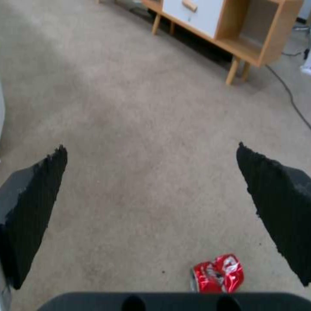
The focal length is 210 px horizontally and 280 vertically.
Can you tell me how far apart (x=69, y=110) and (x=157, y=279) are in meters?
0.61

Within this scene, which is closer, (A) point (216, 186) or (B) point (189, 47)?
(A) point (216, 186)

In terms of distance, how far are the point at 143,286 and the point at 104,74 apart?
33.82 inches

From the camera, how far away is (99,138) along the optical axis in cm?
78.2

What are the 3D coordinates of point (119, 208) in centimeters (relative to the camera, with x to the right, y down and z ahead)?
(-10.8, 11.7, 61.1)

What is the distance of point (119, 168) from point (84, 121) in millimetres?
241

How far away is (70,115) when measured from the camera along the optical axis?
2.724ft

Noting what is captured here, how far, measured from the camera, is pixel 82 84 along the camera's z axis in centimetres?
100.1

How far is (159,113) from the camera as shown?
0.97 metres

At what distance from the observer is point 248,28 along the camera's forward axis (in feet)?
4.60

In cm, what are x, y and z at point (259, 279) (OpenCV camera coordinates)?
(27.0, 24.3, 57.6)

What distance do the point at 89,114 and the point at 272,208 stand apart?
837mm

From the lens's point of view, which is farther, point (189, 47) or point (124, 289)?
point (189, 47)

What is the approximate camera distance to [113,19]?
1.72m

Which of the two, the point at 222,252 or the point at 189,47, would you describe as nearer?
the point at 222,252

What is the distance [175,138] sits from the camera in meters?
0.88

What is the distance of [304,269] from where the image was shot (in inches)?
3.37

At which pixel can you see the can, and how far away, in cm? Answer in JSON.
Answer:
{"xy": [217, 272], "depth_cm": 51.4}
